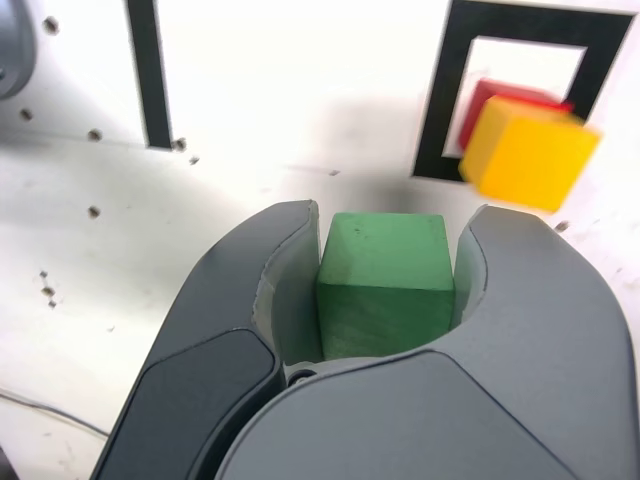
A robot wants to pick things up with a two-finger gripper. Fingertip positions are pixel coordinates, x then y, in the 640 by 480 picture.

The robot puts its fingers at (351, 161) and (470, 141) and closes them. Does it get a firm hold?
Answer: No

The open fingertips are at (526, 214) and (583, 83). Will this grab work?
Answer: Yes

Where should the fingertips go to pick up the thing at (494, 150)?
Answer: [[498, 203], [555, 85]]

